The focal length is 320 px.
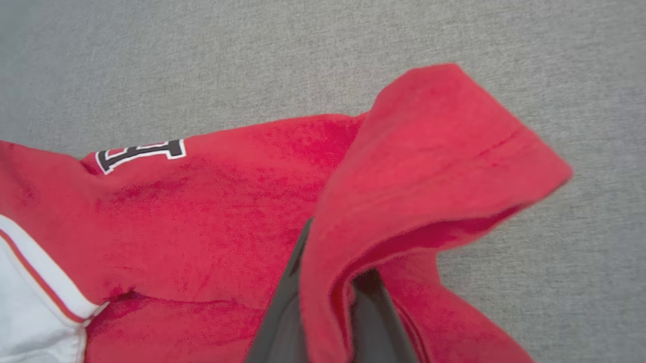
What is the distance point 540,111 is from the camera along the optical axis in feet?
0.496

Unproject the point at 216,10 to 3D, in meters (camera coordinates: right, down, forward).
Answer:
(-0.074, -0.120, 0.227)

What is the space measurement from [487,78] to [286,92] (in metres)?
0.106

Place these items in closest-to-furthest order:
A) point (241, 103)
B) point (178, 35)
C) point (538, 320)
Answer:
1. point (538, 320)
2. point (241, 103)
3. point (178, 35)

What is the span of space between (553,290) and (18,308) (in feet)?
0.929

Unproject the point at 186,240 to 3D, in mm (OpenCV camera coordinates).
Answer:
(-75, 33, 174)

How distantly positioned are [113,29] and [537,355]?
1.134 ft

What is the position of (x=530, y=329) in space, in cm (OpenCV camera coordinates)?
(8.6, 6.1, 13.0)

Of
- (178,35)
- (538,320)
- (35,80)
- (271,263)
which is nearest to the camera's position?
(538,320)

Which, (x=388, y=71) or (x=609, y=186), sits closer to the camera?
(x=609, y=186)

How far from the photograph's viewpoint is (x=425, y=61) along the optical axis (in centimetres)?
17.3

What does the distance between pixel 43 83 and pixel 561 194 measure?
375mm

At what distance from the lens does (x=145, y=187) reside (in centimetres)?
18.3

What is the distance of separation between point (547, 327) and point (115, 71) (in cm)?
30.6

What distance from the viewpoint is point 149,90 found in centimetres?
22.2

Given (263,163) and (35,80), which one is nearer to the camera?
(263,163)

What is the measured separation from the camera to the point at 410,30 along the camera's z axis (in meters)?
0.181

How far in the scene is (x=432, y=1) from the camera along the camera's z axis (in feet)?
0.602

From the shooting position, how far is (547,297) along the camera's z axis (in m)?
0.131

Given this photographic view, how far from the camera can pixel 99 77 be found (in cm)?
24.2

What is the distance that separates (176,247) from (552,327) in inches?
7.18

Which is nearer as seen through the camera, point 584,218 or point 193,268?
point 584,218

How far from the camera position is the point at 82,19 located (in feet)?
0.918
